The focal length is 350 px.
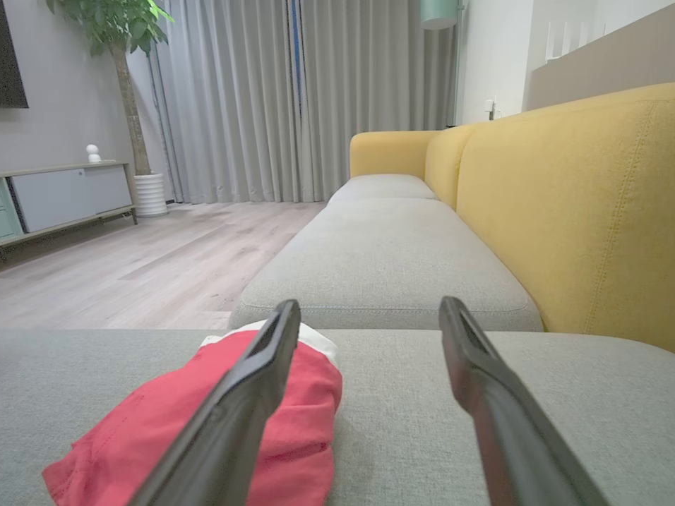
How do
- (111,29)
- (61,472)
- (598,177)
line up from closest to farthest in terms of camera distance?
(61,472), (598,177), (111,29)

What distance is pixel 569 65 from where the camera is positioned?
1197mm

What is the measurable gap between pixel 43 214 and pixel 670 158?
2.765 m

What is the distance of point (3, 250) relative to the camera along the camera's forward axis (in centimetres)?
225.7

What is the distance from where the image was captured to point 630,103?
47.1 centimetres

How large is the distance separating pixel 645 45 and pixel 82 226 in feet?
11.391

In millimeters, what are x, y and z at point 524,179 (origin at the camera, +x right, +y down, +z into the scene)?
(413, -163, 751)

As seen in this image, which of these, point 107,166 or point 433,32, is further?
point 433,32

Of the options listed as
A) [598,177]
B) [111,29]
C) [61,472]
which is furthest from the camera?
[111,29]

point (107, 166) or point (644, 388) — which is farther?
point (107, 166)

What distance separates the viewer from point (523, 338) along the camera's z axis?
0.405m

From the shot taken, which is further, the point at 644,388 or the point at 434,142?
the point at 434,142

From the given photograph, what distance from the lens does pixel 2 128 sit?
2.249 meters

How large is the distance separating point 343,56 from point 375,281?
334.7 centimetres

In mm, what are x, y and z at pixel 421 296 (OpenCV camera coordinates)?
(146, 75, 589)

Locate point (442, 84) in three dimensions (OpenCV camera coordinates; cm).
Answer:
(99.2, -158.7, 333.0)

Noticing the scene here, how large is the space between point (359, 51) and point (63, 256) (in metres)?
2.898

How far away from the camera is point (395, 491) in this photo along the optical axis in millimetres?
209

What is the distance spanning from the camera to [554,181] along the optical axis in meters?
0.608

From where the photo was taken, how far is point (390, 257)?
0.720 meters

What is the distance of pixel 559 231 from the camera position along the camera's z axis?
0.570m

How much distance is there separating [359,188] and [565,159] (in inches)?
56.65

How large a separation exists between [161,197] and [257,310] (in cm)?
307.9
